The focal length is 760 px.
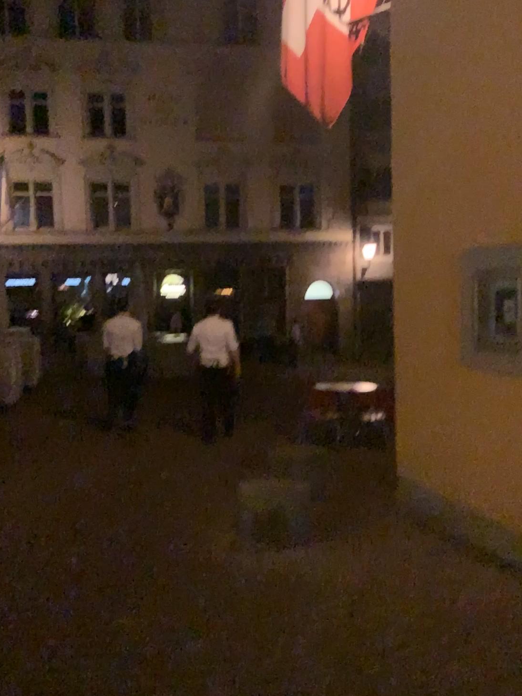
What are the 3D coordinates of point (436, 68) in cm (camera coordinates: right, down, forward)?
(109, -173, 469)

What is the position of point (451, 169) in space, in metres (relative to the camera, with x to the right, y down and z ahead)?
(1.16, -1.10, 4.63)

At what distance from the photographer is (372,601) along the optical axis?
3.99 m

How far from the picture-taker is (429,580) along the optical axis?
164 inches

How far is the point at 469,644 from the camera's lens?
3444mm

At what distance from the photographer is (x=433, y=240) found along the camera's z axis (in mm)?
4794

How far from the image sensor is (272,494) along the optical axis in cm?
496

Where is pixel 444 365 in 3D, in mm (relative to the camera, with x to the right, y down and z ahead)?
(1160, 112, 4779)

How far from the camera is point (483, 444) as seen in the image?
174 inches

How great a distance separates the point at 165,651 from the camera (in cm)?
346

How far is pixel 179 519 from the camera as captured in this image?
197 inches

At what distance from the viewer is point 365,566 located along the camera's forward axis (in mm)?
4407
